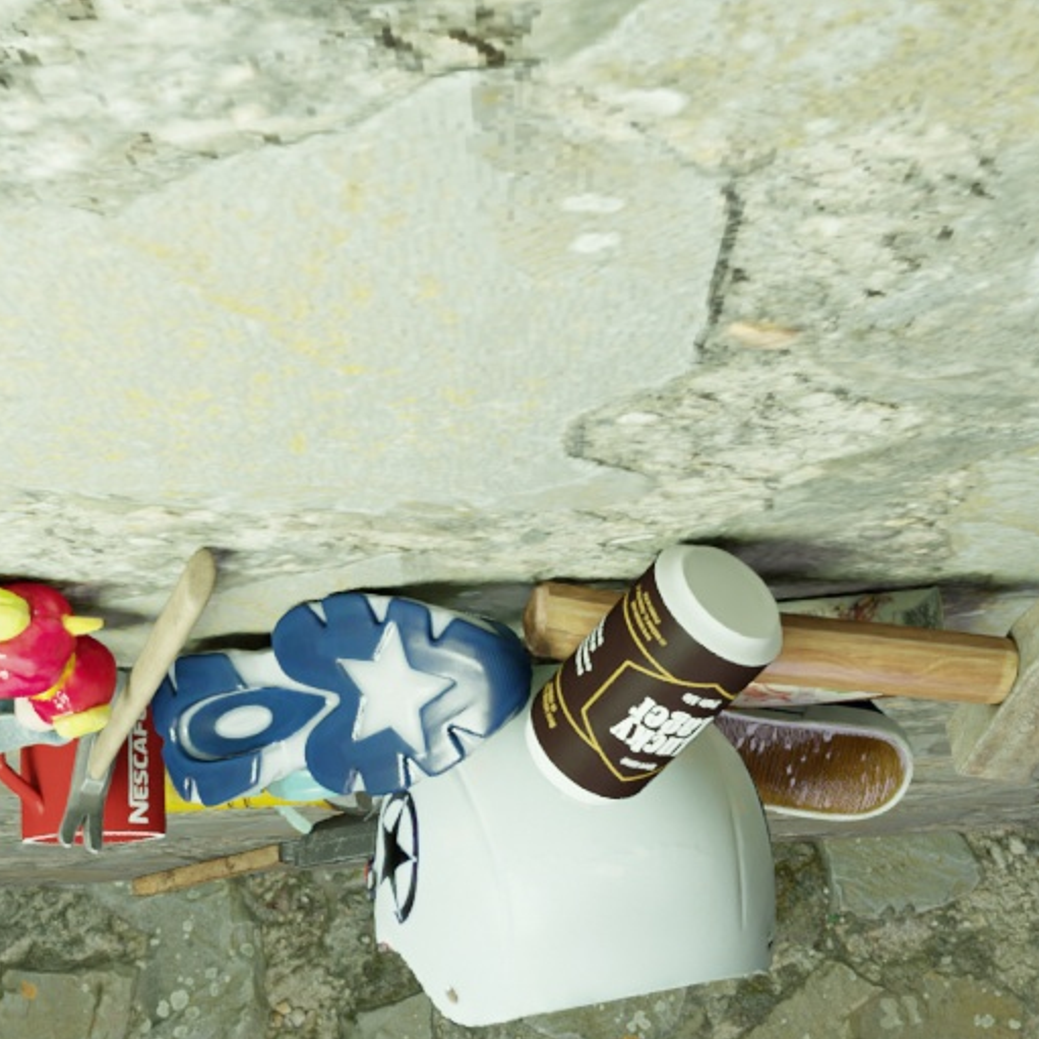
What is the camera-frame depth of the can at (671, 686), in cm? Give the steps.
Opposite edges: (751, 568), (553, 773)
Actual size across the view ~ 13.6 cm
Size in pixels = sqrt((751 - 553)**2 + (773 - 568)**2) = 285 px
Focal length ~ 1870 px
Depth = focal length * actual size / size in pixels = 1870 * 13.6 / 285 = 89.2 cm
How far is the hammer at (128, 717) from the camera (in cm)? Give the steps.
Opposite edges: (198, 550), (68, 845)
Actual size across the view ~ 16.7 cm
Size in pixels = sqrt((198 - 68)**2 + (845 - 550)**2) = 322 px
Depth = focal length * actual size / size in pixels = 1870 * 16.7 / 322 = 97.0 cm
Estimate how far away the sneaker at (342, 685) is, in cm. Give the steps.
Opposite edges: (152, 704), (532, 680)
Actual size across the view ~ 20.7 cm
Size in pixels = sqrt((532 - 152)**2 + (704 - 680)**2) = 381 px
Depth = focal length * actual size / size in pixels = 1870 * 20.7 / 381 = 101.6 cm
